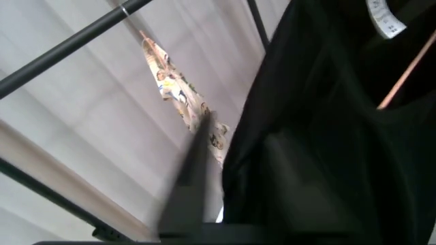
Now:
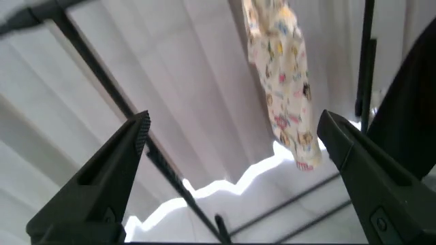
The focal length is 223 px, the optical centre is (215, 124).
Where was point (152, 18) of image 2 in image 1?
[78, 90]
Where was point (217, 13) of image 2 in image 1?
[143, 69]
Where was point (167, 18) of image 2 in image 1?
[94, 86]
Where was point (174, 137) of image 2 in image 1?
[134, 195]
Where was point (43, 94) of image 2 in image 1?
out of view
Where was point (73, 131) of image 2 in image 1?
[17, 225]
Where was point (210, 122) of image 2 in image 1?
[168, 169]
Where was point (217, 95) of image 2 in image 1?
[167, 142]
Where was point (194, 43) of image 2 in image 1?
[129, 102]
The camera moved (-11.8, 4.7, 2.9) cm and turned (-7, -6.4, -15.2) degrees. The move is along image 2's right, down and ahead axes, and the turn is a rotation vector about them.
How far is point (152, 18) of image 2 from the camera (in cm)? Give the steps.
In image 1: (78, 90)
Lens distortion: small
Corrected for the turn = (78, 90) rotated by (7, 6.4, 15.2) degrees = (123, 33)
Disparity in x = 123 − 152 = -29 px
Pixels from centre = 123 − 215 = -92 px
Depth = (focal length × move right − pixels from centre × move ahead) ÷ disparity = (223 × (-11.8) − (-92) × 2.9) ÷ (-29) = (-2631.4 − (-266.8)) ÷ (-29) = -2364.6 ÷ (-29) = 81.5 cm
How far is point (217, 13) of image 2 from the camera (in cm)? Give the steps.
In image 1: (143, 69)
Lens distortion: small
Corrected for the turn = (143, 69) rotated by (7, 6.4, 15.2) degrees = (188, 27)
Disparity in x = 188 − 217 = -29 px
Pixels from centre = 188 − 215 = -27 px
Depth = (focal length × move right − pixels from centre × move ahead) ÷ disparity = (223 × (-11.8) − (-27) × 2.9) ÷ (-29) = (-2631.4 − (-78.3)) ÷ (-29) = -2553.1 ÷ (-29) = 88.0 cm
